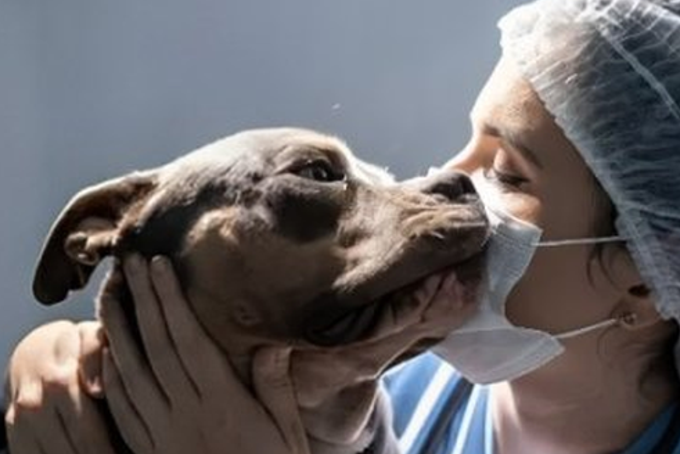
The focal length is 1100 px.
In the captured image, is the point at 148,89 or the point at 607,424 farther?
the point at 148,89

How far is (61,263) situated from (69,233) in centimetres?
2

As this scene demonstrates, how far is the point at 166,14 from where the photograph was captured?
54.2 inches

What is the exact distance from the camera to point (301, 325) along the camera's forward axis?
0.71 meters

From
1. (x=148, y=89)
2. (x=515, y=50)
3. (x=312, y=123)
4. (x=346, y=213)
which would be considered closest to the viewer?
(x=346, y=213)

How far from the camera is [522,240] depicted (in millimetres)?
786

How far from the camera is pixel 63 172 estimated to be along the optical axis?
1.44 m

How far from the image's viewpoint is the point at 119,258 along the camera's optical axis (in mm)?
752

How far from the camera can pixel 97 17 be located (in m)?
1.47

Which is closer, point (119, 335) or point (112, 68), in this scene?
point (119, 335)

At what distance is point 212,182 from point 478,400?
1.38 ft

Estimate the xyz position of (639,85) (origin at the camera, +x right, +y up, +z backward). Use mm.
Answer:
(223, 105, -831)

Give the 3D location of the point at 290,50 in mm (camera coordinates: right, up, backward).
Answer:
(-59, 204, -1289)

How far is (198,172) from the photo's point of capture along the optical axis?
752 millimetres

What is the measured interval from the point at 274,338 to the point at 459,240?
0.46ft

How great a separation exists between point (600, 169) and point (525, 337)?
0.48ft

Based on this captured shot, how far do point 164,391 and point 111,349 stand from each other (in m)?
0.06

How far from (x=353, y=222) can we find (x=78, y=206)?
21 centimetres

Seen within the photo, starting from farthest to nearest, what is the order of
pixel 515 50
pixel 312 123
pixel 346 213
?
pixel 312 123
pixel 515 50
pixel 346 213

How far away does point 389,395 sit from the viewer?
1112 millimetres

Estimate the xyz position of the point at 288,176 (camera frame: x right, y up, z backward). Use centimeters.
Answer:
(-3, 3, -73)

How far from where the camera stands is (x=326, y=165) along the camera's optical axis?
75cm

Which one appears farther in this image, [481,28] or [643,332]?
[481,28]
